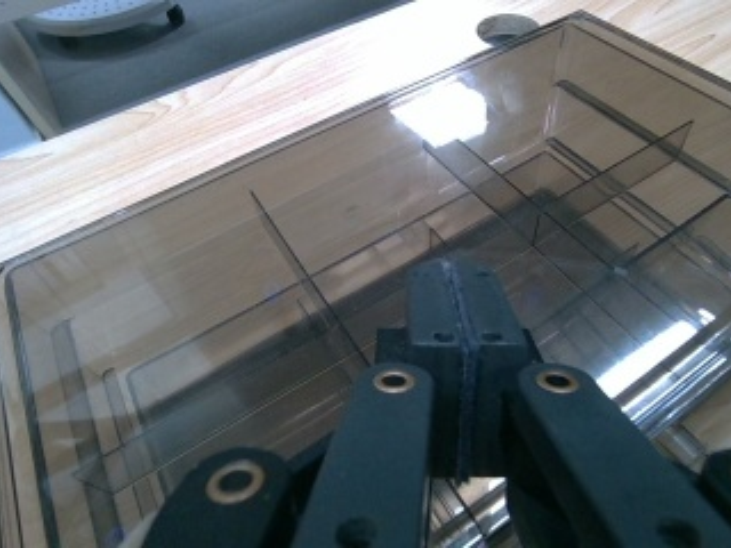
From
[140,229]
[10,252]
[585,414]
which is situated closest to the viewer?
[585,414]

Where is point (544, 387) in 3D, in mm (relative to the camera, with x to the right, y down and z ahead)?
(25, 16, 68)

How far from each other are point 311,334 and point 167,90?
1.33 m

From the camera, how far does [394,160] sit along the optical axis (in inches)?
7.60

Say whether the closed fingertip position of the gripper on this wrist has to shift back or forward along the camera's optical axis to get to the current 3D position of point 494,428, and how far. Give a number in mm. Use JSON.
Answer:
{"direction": "back", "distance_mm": 31}

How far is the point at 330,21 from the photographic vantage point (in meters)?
1.48

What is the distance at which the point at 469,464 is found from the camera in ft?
0.27

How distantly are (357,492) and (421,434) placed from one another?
12mm

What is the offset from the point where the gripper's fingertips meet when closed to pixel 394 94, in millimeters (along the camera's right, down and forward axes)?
(-7, -69, 61)

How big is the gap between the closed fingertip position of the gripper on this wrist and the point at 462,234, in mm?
149

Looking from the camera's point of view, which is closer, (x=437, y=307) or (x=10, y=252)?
(x=437, y=307)

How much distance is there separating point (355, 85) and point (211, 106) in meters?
0.10

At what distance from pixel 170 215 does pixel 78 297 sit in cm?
3.8

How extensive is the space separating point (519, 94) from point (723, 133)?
7.7 centimetres

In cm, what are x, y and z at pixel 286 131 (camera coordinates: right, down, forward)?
(-5.1, -9.3, 32.6)

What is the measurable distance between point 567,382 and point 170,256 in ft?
0.45

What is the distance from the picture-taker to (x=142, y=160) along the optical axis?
0.32m

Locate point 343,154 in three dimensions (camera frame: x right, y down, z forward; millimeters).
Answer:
(-7, -42, 175)

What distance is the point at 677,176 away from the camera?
0.596 feet

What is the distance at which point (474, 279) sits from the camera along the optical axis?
0.340 feet

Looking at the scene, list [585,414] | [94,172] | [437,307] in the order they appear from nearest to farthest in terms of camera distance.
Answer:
[585,414] < [437,307] < [94,172]

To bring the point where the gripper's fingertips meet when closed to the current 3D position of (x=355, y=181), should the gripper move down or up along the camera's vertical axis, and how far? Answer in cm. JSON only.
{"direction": "up", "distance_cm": 4.2}

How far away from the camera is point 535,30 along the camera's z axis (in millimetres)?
192

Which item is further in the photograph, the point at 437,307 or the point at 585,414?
the point at 437,307

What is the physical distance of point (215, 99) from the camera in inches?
13.94

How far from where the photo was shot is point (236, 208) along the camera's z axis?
0.17 m

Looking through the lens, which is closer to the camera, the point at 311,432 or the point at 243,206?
the point at 243,206
